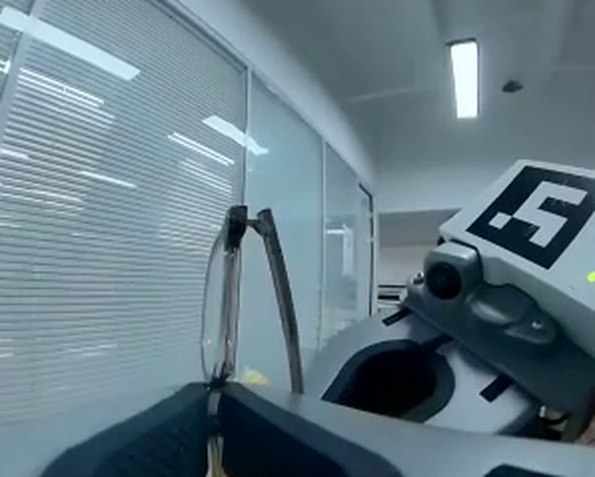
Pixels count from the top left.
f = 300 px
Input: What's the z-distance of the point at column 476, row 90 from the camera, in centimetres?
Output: 244 cm.
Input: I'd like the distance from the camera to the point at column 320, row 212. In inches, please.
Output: 93 in.
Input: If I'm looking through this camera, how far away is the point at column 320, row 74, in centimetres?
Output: 252 cm.
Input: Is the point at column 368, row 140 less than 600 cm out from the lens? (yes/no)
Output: Yes.
